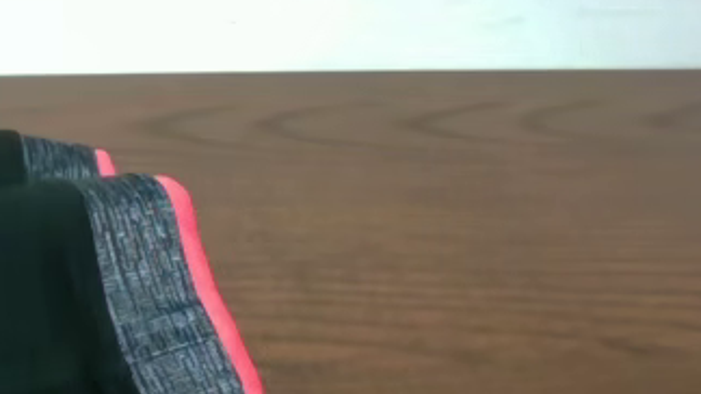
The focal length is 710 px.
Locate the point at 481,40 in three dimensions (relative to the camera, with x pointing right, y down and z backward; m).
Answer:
(0.111, -0.135, -0.639)

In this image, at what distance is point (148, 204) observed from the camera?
264mm

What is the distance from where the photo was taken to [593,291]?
39.4 centimetres

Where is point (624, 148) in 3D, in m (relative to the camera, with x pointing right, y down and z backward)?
(0.198, -0.034, -0.542)

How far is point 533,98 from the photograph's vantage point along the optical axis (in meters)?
0.607

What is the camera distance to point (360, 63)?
2.066 ft

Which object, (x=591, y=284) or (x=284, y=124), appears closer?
(x=591, y=284)

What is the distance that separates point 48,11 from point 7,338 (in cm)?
41.9

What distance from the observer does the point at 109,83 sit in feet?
1.882

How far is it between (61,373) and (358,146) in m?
0.326

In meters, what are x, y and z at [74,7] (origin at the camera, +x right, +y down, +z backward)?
(-0.224, -0.153, -0.561)

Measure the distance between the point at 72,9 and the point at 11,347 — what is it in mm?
420

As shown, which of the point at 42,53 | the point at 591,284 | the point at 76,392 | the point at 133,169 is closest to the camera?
the point at 76,392

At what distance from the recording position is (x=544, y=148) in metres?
0.532

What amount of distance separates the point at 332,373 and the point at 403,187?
6.91 inches

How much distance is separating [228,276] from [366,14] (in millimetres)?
315

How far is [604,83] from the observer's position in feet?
2.117

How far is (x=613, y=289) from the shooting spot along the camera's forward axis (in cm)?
39.8

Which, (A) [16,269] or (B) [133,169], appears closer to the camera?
(A) [16,269]

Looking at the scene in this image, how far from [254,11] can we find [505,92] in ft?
0.720

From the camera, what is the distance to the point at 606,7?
0.647m

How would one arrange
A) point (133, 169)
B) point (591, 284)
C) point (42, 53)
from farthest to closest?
point (42, 53), point (133, 169), point (591, 284)

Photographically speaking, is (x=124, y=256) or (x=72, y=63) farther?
(x=72, y=63)
